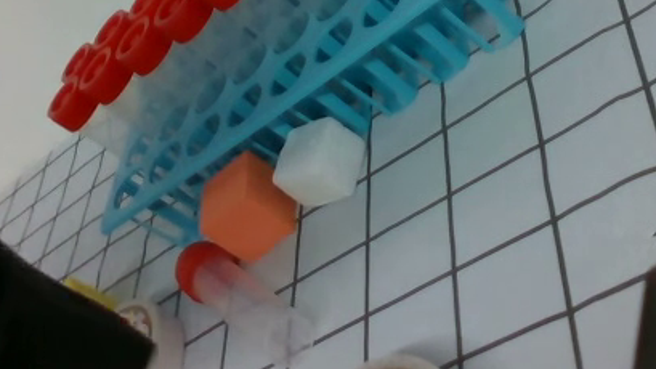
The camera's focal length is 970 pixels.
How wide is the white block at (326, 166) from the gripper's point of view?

38 mm.

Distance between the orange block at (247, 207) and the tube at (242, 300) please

43 mm.

